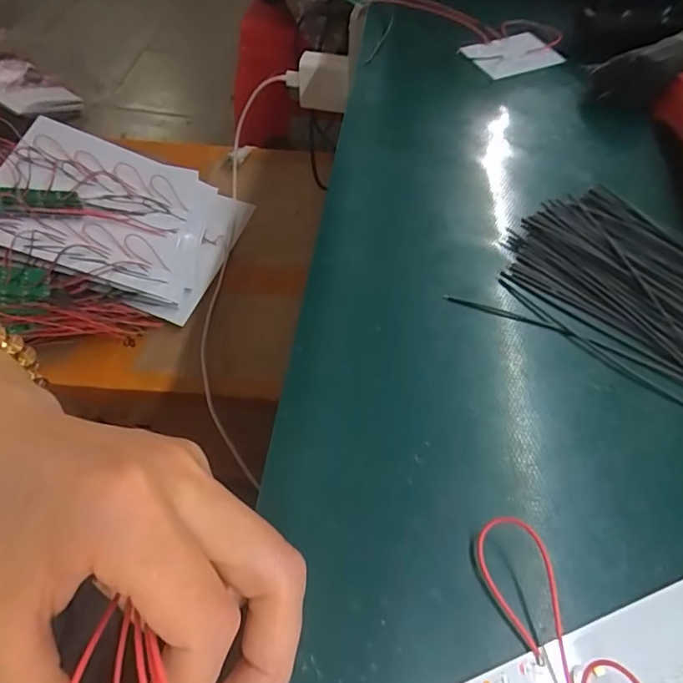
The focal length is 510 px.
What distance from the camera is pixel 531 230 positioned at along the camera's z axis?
0.889ft

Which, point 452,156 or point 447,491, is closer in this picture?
point 447,491

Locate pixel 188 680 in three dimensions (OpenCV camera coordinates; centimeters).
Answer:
(-3.7, 8.2, 12.4)

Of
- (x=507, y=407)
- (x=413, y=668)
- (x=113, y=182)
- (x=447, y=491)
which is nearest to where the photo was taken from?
(x=413, y=668)

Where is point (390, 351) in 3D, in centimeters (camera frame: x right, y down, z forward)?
(2.1, 0.4, 22.5)

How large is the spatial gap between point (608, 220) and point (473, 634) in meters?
0.22

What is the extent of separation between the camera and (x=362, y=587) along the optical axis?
16.7 cm

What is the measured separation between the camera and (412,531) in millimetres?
179

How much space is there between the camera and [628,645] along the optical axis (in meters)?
0.16

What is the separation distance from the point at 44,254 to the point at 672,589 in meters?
0.60

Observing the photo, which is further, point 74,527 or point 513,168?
point 513,168

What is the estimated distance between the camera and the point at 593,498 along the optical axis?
19.0 cm

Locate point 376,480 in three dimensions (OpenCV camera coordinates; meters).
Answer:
(0.013, 0.051, 0.188)

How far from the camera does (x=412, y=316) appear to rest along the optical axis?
0.775 feet

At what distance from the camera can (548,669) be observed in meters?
0.16

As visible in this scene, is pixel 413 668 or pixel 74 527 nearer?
pixel 74 527

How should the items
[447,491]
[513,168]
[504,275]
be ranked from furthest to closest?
[513,168], [504,275], [447,491]

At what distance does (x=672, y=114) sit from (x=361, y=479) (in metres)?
0.34

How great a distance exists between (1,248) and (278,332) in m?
0.31

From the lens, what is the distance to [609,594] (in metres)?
0.17

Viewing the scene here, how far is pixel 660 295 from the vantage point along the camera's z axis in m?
0.25

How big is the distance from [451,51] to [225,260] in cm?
38.1

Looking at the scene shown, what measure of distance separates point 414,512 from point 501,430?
5.1 centimetres
